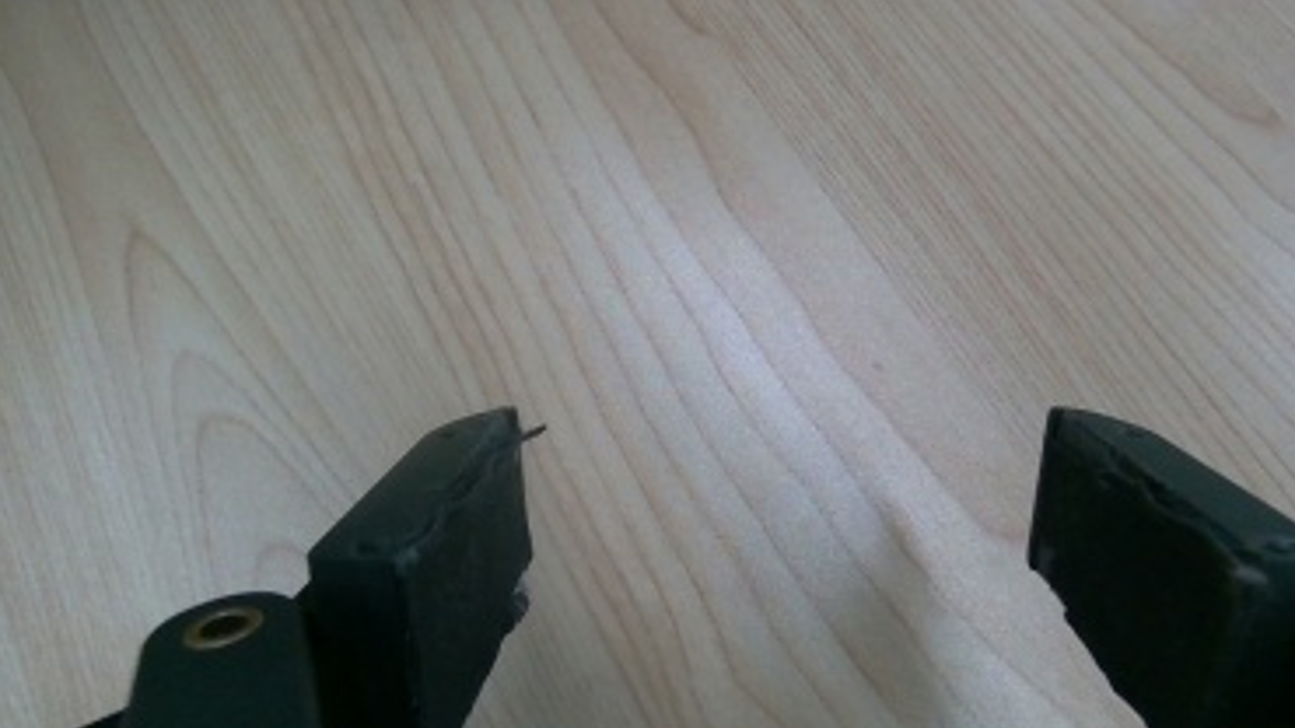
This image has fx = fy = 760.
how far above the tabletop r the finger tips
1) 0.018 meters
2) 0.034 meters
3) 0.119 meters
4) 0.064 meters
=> 2
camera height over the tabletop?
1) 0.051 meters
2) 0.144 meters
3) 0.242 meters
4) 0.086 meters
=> 2
